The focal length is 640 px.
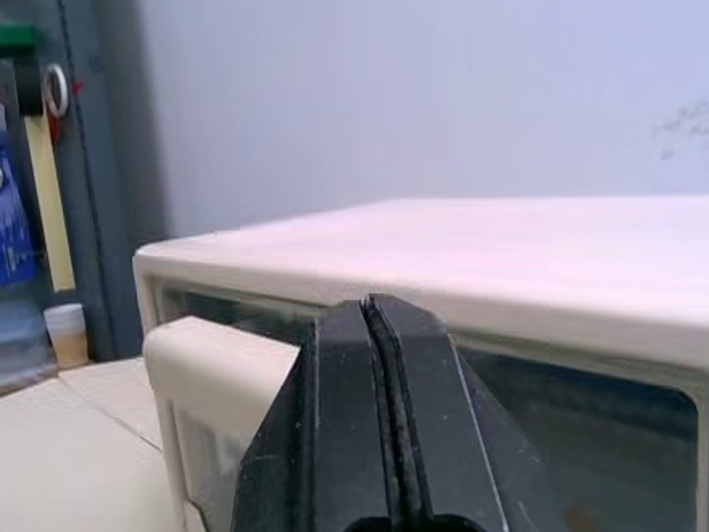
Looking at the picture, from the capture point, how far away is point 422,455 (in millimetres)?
62

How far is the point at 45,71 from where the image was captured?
3.305ft

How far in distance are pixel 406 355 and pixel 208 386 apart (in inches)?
6.51

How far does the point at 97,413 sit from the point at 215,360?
445 mm

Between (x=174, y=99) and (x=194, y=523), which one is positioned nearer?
(x=194, y=523)

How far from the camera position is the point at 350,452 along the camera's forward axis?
6.2 centimetres

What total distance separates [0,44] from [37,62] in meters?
0.058

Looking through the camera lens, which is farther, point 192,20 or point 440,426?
point 192,20

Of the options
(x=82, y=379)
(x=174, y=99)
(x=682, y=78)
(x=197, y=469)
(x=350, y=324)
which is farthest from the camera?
(x=174, y=99)

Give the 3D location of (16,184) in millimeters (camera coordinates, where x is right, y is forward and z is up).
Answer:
(-638, 1179, 154)

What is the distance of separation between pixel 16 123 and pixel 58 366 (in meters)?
0.443

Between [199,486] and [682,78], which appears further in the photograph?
[682,78]

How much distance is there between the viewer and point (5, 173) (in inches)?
45.89

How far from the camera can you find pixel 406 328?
8.1cm

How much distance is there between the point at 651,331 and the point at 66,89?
1.021 metres

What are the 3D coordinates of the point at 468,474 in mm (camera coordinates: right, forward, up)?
(11, 61, -20)

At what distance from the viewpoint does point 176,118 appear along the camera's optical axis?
1023mm

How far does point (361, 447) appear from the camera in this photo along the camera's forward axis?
6.3cm

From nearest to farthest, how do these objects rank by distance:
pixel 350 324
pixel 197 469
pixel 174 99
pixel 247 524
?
pixel 247 524 → pixel 350 324 → pixel 197 469 → pixel 174 99

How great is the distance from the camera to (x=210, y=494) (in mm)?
290

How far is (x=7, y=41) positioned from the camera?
0.997m

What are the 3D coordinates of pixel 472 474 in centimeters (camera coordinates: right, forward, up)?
(1.1, 6.1, -2.0)

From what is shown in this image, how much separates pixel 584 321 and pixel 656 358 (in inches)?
0.77
